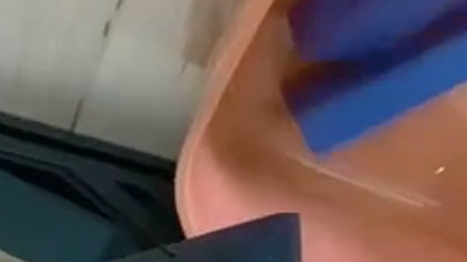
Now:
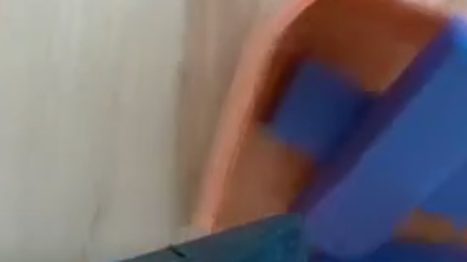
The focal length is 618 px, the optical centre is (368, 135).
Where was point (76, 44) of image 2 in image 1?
out of view
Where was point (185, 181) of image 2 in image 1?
[205, 18]
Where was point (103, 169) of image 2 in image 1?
out of view
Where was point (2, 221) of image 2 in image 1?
[6, 9]
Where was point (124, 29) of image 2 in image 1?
out of view
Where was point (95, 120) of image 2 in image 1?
out of view
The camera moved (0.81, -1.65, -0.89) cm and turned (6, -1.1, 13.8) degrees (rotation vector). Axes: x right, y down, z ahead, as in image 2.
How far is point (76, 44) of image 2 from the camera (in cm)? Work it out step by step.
Match in image 1: out of view, so can't triangulate
Depth by eye ~ 16.1 cm
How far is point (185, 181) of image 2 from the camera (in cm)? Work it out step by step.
Match in image 1: (205, 18)
Lens distortion: small
Corrected for the turn = (205, 18) rotated by (-6, 1.1, -13.8) degrees = (204, 124)
Shift in y = 124 - 181 = -57 px
Pixels from centre = 124 - 135 = -11 px
Depth = (focal length * move down - pixels from centre * move ahead) / shift = (618 * (-1.65) - (-11) * (-0.89)) / (-57) = (-1019.7 - 9.79) / (-57) = -1029.49 / (-57) = 18.1 cm
